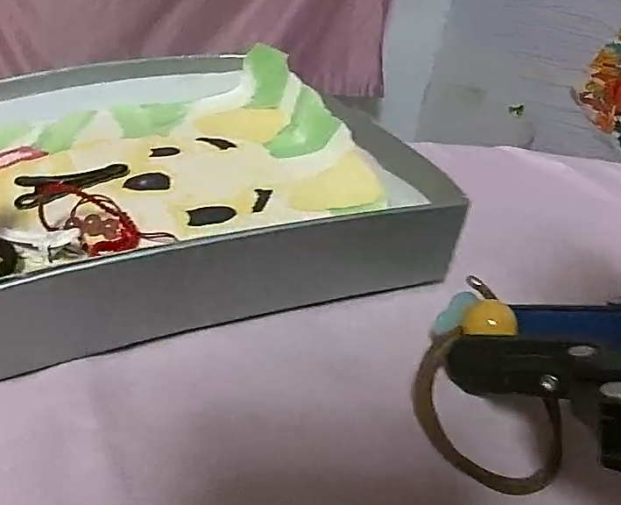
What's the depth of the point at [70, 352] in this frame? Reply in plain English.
Close to 14.9 cm.
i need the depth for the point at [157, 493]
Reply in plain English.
Roughly 12.1 cm from the viewpoint.
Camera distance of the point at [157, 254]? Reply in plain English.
Close to 14.4 cm.
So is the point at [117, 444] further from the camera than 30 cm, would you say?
no
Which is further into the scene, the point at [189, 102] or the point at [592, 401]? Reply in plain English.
The point at [189, 102] is further away.
